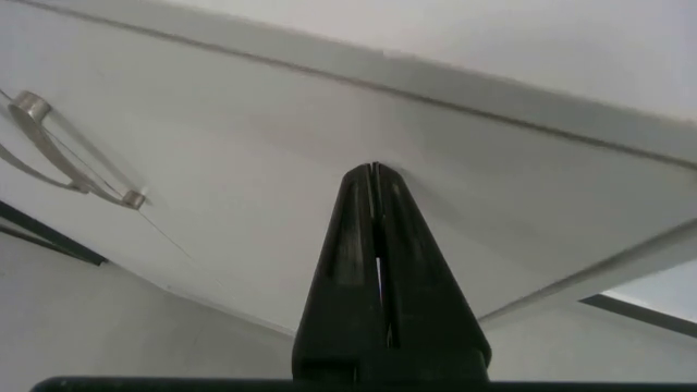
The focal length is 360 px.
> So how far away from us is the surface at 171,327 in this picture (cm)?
90 cm
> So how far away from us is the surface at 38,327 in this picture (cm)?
90 cm
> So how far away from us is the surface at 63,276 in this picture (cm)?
96 cm
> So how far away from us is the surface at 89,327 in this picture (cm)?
90 cm
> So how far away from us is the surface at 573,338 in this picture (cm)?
89 cm
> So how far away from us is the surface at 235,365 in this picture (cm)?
86 cm
